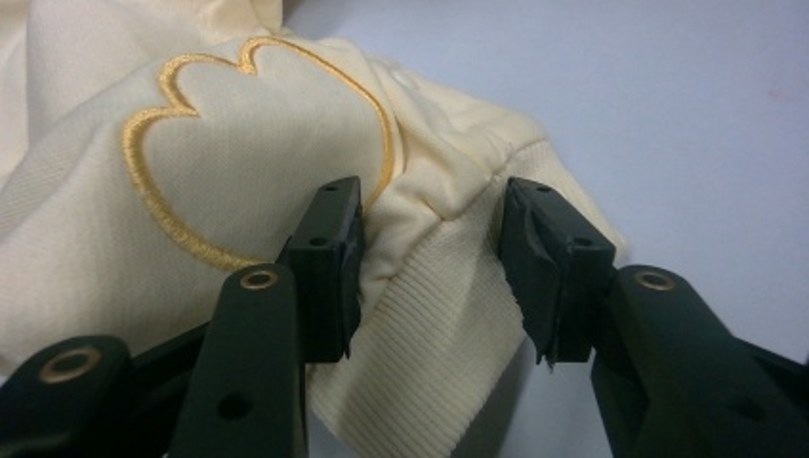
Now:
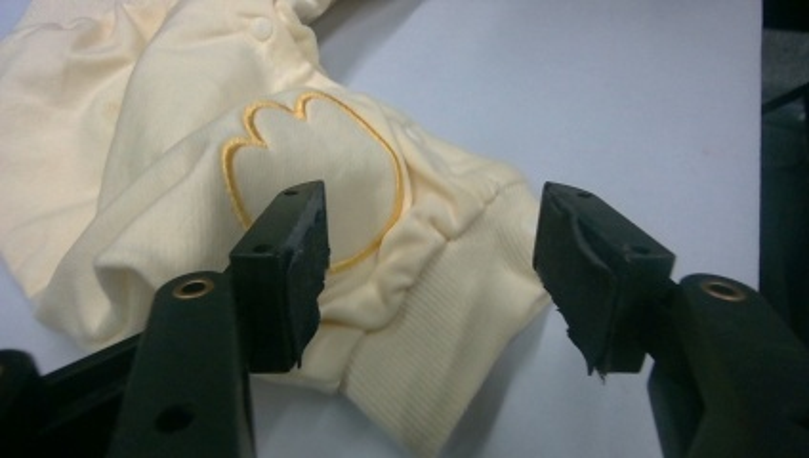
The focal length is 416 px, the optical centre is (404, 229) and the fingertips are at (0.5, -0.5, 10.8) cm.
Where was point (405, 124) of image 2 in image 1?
[391, 67]
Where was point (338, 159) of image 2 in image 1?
[306, 121]
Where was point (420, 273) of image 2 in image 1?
[406, 260]
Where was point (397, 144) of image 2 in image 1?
[383, 92]
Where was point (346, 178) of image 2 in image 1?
[318, 145]
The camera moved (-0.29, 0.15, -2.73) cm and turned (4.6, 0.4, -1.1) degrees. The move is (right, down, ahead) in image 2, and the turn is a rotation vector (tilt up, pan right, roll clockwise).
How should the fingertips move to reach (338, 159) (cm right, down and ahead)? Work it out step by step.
Match in image 1: (306, 121)
Lens distortion: small
Without the rotation = (306, 121) rotated by (-4.6, -0.4, 1.1) degrees = (306, 154)
Shift in x = 306 - 338 = -32 px
Pixels from centre = 306 - 404 = -98 px
Depth = (focal length * move right - pixels from centre * move ahead) / shift = (416 * (-0.29) - (-98) * (-2.73)) / (-32) = (-120.64 - 267.54) / (-32) = -388.18 / (-32) = 12.1 cm
Right of the camera = (x - centre x) * depth / focal length = (338 - 404) * 12.1 / 416 = -1.9 cm
Down from the camera = (y - centre y) * depth / focal length = (159 - 229) * 12.1 / 416 = -2.0 cm
From the fingertips = (right, down, depth) - fingertips = (-1.9, -2.0, 12.1) - (0.5, -0.5, 10.8) = (-2.4, -1.5, 1.3) cm
If I closed now, would that point be between the fingertips? no
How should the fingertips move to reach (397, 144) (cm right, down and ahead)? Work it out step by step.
Match in image 1: (383, 92)
Lens distortion: small
Without the rotation = (383, 92) rotated by (-4.6, -0.4, 1.1) degrees = (383, 128)
Shift in y = 128 - 144 = -16 px
Pixels from centre = 128 - 229 = -101 px
Depth = (focal length * move down - pixels from centre * move ahead) / shift = (416 * 0.15 - (-101) * (-2.73)) / (-16) = (62.4 - 275.73) / (-16) = -213.33 / (-16) = 13.3 cm
Right of the camera = (x - centre x) * depth / focal length = (397 - 404) * 13.3 / 416 = -0.2 cm
Down from the camera = (y - centre y) * depth / focal length = (144 - 229) * 13.3 / 416 = -2.7 cm
From the fingertips = (right, down, depth) - fingertips = (-0.2, -2.7, 13.3) - (0.5, -0.5, 10.8) = (-0.7, -2.2, 2.5) cm
If I closed now, would that point be between the fingertips? no
